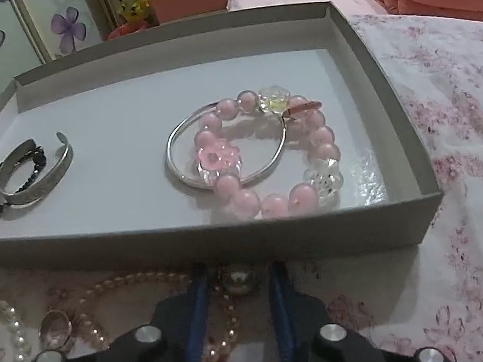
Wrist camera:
### If this photo were printed on thin paper and held up to a light, would the silver ball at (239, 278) look to the left or right of the silver cuff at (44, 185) when seen from the front?
Right

### When handing tools across in bottom-to-top image order, which of the silver cuff or the silver ball passes over first?
The silver ball

### Cutting a taut straight cable from the camera to each object, which object, the silver ball or the silver cuff, gets the longer cable?
The silver cuff

### If you crop this photo from the bottom edge upward, is the silver ball the last of the two to be cut away, compared with the silver cuff?
No

### If the picture were reflected across its vertical centre line, is the silver cuff then to the left or right of the silver ball?
Right

### Under the convention that brightness falls off with distance from the lens in a depth image, which object shows up more dimly, the silver ball or the silver cuff?
The silver cuff

